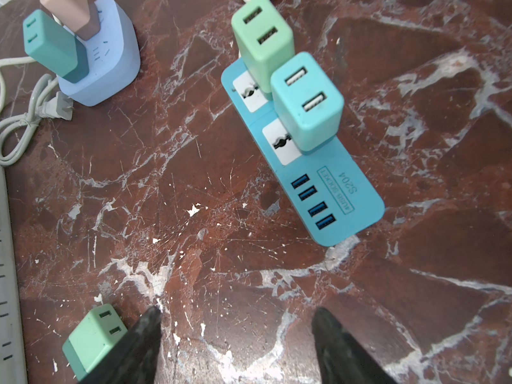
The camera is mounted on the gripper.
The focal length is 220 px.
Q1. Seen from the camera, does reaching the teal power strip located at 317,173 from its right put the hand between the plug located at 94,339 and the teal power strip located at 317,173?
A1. no

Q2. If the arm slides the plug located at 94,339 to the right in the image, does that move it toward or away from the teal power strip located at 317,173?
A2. toward

